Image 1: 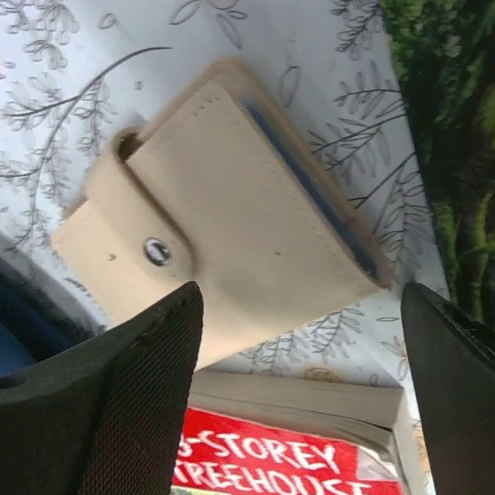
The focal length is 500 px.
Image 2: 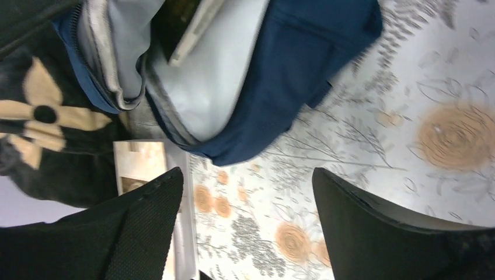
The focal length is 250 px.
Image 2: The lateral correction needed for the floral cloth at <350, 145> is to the right.
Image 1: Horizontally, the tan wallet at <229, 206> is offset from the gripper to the left.
